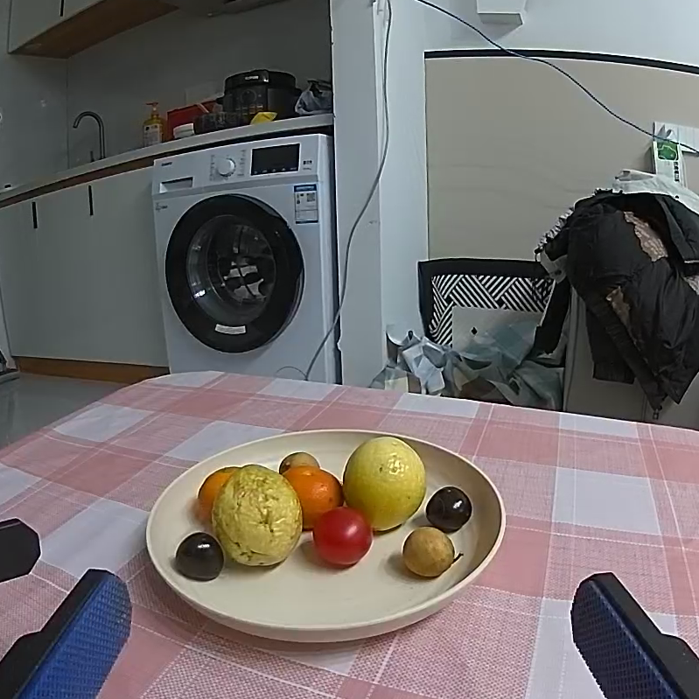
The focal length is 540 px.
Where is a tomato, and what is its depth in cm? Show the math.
Pixel: (343, 530)
Opposite edges: (334, 508), (351, 565)
Size in the image = sqrt((351 - 334)^2 + (565 - 508)^2) = 59 px
True size: about 3.0 cm
Distance from the camera = focal length * true size / size in the image = 540 * 3.0 / 59 = 27.5 cm
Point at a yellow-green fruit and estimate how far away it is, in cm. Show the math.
Pixel: (255, 519)
Opposite edges: (257, 465), (257, 565)
Size in the image = 565 - 465 = 100 px
True size: about 5.1 cm
Distance from the camera = focal length * true size / size in the image = 540 * 5.1 / 100 = 27.5 cm
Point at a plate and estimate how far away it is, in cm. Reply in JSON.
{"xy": [304, 601], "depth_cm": 25.0}
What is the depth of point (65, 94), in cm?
203.3
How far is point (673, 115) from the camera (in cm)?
123.5
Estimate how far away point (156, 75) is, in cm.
180.6
